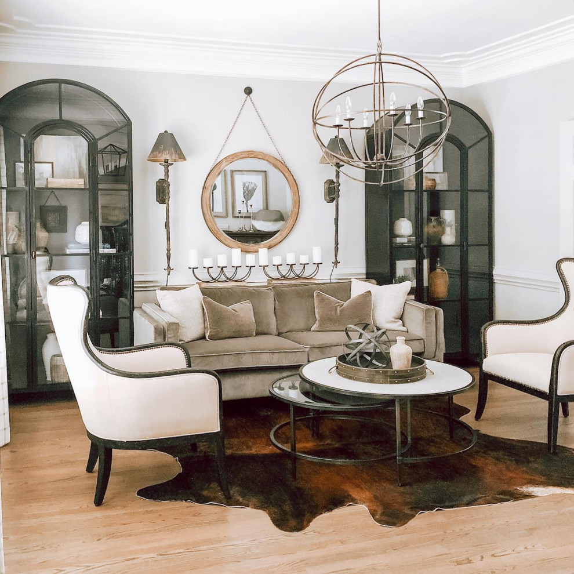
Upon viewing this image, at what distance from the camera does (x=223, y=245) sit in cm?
509

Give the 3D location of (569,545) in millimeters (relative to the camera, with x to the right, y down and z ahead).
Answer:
(1049, 962, 2404)

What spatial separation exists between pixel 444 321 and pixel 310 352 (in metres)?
1.59

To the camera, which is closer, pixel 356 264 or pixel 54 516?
pixel 54 516

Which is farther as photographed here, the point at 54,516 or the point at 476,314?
the point at 476,314

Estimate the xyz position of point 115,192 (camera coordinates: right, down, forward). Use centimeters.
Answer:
(-119, -65, 446)

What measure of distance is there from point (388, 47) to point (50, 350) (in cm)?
329

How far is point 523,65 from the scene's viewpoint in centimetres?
496

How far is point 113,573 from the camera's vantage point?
7.36 ft

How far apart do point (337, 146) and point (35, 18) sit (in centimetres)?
227

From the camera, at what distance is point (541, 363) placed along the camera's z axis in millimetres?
3650

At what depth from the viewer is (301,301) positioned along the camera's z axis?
15.8 ft

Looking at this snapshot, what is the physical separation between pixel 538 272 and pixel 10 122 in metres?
3.92

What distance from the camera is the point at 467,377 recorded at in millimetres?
3209

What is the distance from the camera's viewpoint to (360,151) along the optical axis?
536cm

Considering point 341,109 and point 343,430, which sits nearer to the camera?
point 343,430

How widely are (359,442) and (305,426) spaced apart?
1.42ft

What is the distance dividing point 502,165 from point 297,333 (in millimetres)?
2223

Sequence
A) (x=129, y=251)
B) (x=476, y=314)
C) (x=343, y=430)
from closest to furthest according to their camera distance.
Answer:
1. (x=343, y=430)
2. (x=129, y=251)
3. (x=476, y=314)

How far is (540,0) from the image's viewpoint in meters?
3.89

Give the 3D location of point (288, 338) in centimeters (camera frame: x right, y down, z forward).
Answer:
(1, 36, 452)

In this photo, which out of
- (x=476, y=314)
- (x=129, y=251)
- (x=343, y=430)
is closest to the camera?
(x=343, y=430)

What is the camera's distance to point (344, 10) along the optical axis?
158 inches
